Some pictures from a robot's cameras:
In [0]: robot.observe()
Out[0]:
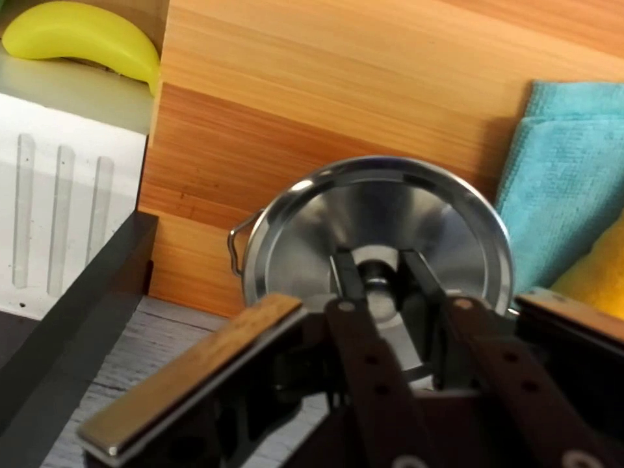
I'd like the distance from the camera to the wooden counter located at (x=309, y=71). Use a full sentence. From where the picture was taken, the wooden counter located at (x=309, y=71) is about 7.9 inches away.
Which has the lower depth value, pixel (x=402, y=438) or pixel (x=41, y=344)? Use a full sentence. For pixel (x=402, y=438) versus pixel (x=41, y=344), closer to the camera is pixel (x=402, y=438).
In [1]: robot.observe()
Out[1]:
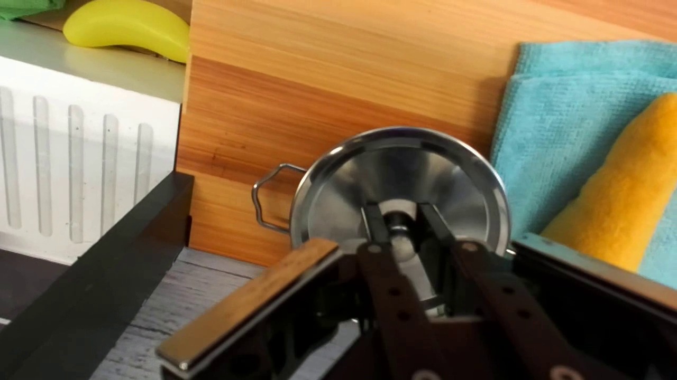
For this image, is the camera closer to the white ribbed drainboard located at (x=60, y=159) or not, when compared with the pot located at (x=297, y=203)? No
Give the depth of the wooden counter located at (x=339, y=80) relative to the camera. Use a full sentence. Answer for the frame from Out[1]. Measured from the camera, the wooden counter located at (x=339, y=80) is 7.5 inches away.
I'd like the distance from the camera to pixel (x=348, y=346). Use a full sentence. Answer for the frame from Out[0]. The range from the camera to pixel (x=348, y=346) is 4.0 inches.
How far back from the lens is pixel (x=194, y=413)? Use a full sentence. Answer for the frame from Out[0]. Relative to the camera, pixel (x=194, y=413) sits at a depth of 3.6 inches.
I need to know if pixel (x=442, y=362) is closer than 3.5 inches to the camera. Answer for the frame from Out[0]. No
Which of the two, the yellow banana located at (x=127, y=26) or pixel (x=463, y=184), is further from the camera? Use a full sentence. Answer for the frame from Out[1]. Between the yellow banana located at (x=127, y=26) and pixel (x=463, y=184), the more distant from the lens is the yellow banana located at (x=127, y=26).
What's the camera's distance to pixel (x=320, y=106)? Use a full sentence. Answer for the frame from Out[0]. Looking through the camera, pixel (x=320, y=106) is about 8.1 inches away.
